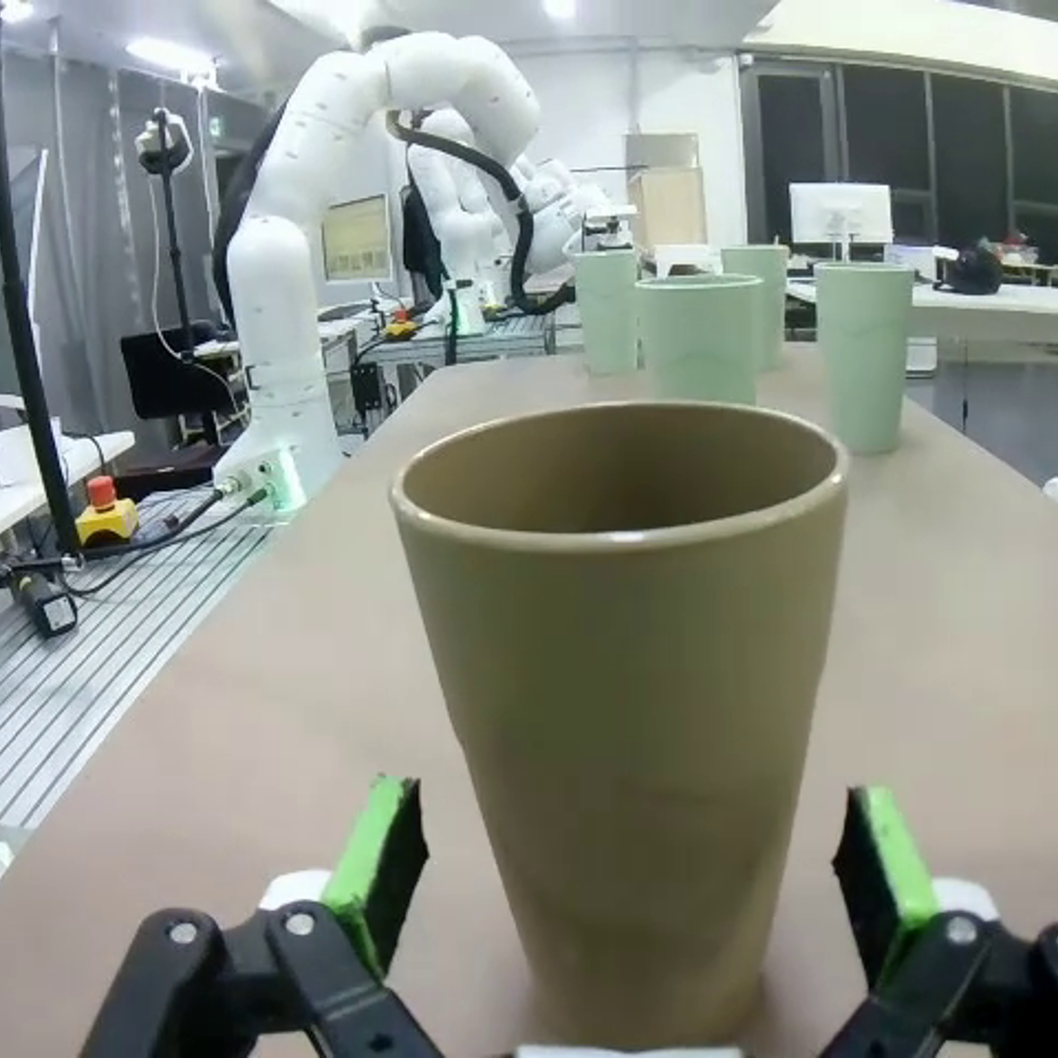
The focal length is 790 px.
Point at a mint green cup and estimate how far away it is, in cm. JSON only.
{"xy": [699, 320], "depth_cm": 48.7}
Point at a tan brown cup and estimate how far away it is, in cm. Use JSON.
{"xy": [627, 563], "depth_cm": 11.6}
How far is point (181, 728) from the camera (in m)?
0.35
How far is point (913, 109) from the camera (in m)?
5.17
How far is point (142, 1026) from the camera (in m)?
0.06
